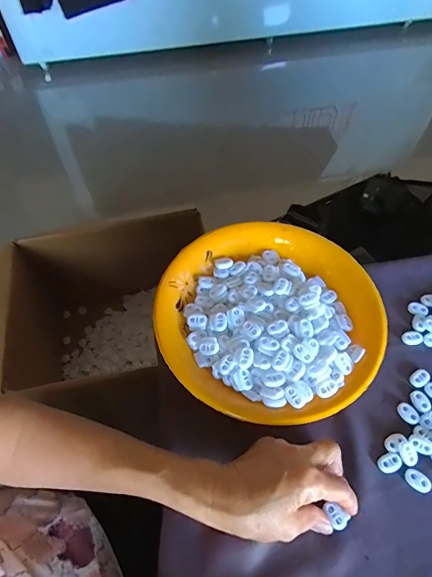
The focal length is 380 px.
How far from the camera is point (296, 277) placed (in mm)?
449

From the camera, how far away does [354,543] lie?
0.328m

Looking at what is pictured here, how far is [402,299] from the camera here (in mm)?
462

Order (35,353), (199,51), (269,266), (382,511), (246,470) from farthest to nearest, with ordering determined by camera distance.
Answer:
(199,51), (35,353), (269,266), (382,511), (246,470)

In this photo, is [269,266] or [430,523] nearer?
[430,523]

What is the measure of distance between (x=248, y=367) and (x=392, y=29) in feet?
8.234

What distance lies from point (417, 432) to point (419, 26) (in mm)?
2564

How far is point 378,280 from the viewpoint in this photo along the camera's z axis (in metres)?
0.472

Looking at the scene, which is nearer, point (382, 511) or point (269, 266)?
point (382, 511)

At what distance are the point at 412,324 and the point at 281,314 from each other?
162 mm

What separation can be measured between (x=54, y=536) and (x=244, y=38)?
2465 millimetres

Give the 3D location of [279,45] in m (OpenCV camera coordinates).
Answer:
(0.359, -1.381, 2.155)

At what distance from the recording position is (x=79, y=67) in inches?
81.75

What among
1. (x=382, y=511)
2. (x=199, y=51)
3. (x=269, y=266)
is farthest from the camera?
(x=199, y=51)

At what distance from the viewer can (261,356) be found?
0.382m

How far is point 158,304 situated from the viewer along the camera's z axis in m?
0.419

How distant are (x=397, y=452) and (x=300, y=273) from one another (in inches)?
8.28

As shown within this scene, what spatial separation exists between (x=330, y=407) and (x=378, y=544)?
0.118 metres

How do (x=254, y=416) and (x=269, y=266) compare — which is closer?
(x=254, y=416)

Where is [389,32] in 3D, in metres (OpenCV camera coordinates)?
(0.978, -1.440, 2.133)

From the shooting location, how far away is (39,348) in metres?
1.009

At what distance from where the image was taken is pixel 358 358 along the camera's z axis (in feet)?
1.273

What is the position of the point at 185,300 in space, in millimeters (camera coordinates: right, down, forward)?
(-36, 14, 441)
